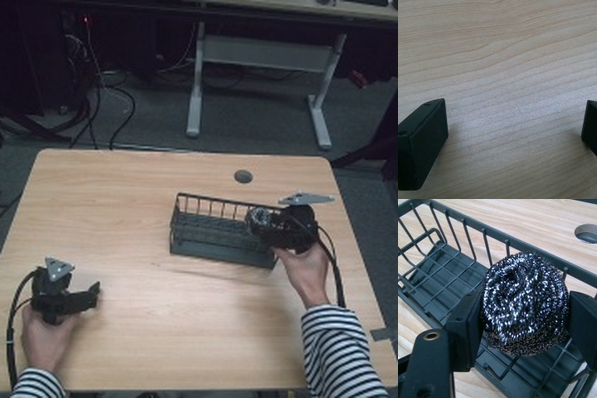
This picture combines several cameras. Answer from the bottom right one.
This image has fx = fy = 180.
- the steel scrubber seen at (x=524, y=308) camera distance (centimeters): 9
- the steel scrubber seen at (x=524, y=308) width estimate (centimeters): 4
